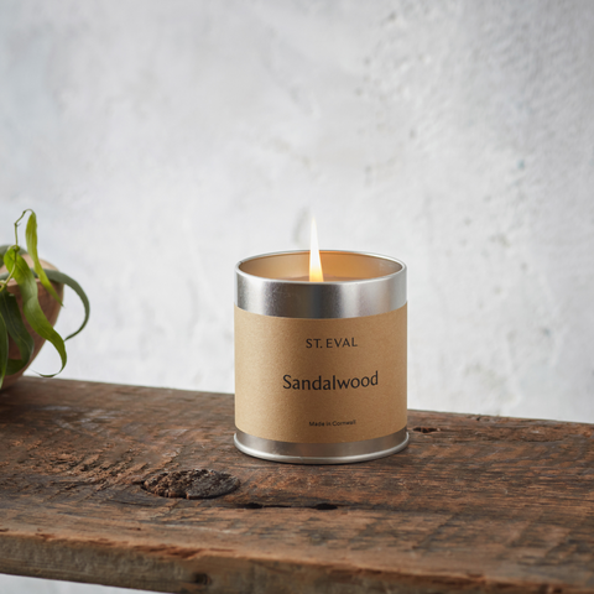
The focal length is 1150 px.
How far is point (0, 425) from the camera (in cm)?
56.7
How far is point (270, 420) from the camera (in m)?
0.514
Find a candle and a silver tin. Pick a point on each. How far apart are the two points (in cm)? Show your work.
Candle: pixel (321, 358), depth ≈ 50.2 cm
Silver tin: pixel (321, 302), depth ≈ 49.9 cm
Gap in the image plane ≈ 2.4 cm
Depth gap = 50.2 - 49.9 = 0.3 cm
Distance = sqrt(gap in the image plane^2 + depth gap^2) = sqrt(2.4^2 + 0.3^2) = 2.4 cm
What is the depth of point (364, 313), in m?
0.505
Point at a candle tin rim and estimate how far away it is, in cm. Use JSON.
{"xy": [321, 291], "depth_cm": 49.8}
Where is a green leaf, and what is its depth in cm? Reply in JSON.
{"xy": [36, 258], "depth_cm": 56.3}
